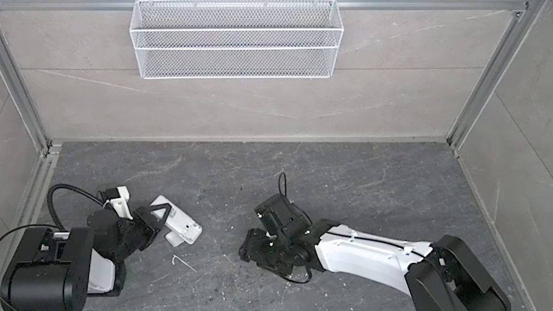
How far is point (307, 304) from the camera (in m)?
0.929
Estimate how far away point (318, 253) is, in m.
0.680
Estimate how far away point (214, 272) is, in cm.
97.4
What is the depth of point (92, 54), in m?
1.049
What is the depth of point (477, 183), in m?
1.197
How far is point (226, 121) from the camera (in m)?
1.202
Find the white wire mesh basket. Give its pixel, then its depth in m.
(289, 42), 0.902 m
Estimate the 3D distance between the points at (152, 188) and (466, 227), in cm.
79.0
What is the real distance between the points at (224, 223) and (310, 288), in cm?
25.4
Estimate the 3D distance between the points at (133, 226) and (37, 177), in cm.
46.8
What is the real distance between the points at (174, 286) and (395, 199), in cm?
59.8
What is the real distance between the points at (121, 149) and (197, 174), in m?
0.237
